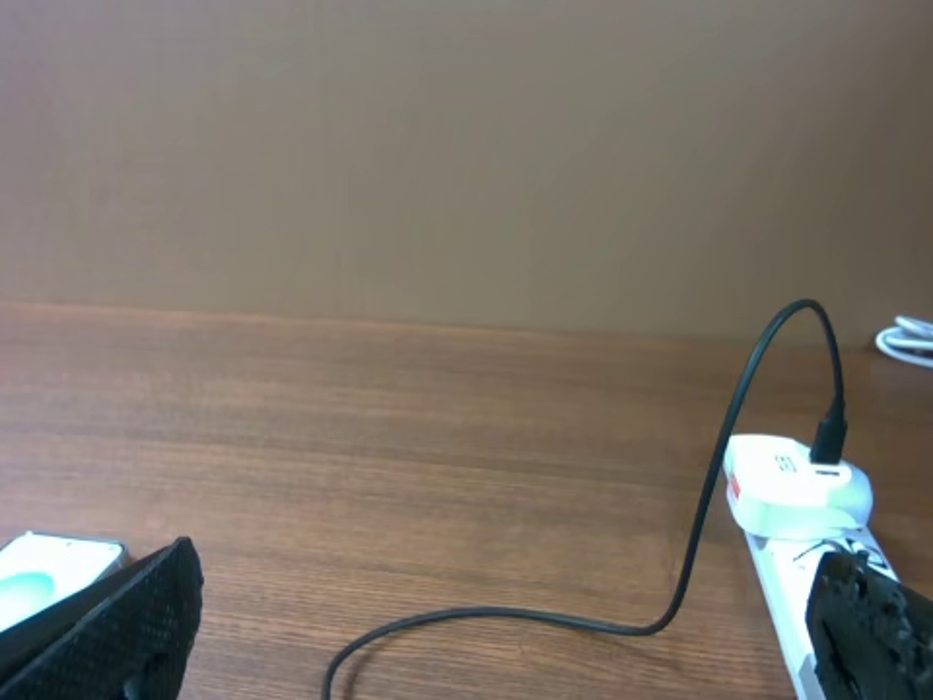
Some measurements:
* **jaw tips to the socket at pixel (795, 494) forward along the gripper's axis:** 20 cm
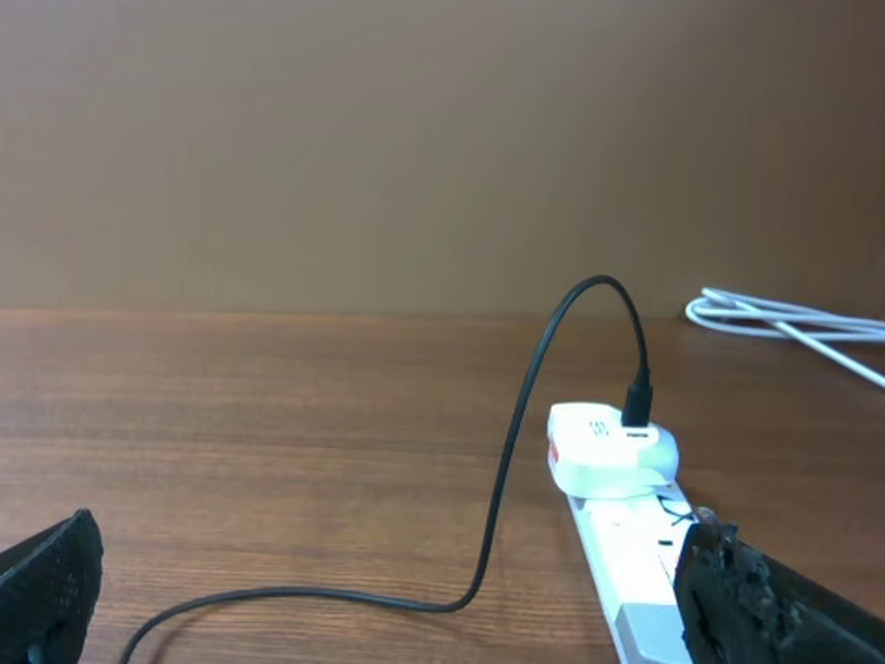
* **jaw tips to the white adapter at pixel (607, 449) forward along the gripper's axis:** 21 cm
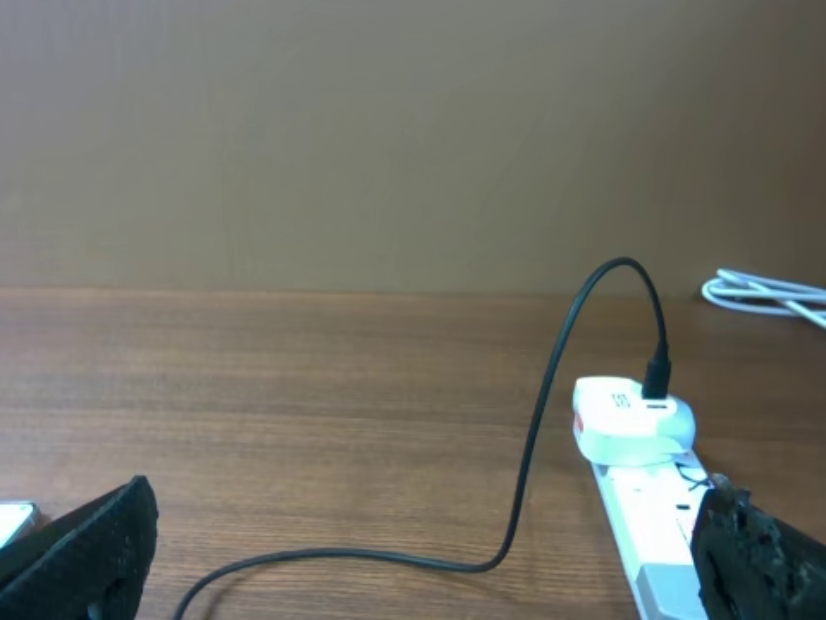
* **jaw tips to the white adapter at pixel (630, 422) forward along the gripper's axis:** 21 cm
